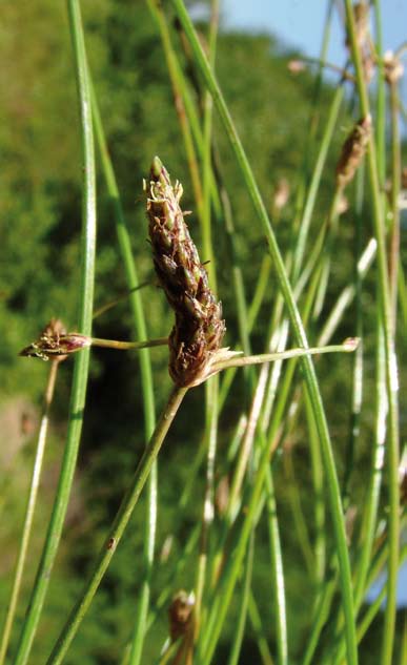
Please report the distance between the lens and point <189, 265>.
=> 2.2 inches
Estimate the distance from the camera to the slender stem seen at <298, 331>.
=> 2.8 inches
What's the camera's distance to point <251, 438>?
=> 3.5 inches
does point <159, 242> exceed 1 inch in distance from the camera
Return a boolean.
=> true
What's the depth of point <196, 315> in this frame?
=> 2.2 inches
